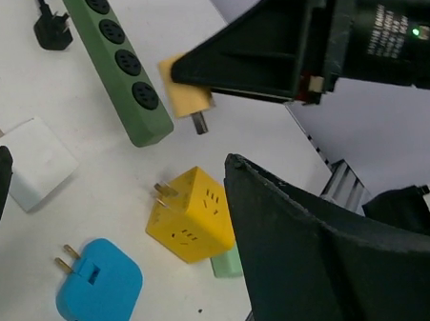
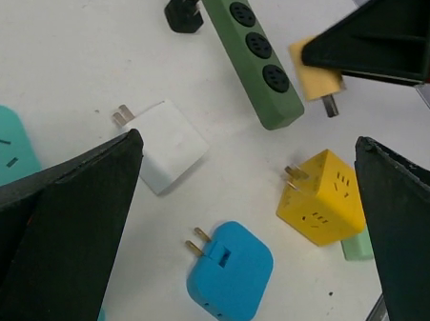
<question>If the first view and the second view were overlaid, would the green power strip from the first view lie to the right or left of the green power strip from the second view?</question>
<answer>left</answer>
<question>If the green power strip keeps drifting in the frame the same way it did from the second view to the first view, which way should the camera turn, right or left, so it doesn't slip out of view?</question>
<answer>left</answer>
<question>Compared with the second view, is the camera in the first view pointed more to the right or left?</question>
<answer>right</answer>
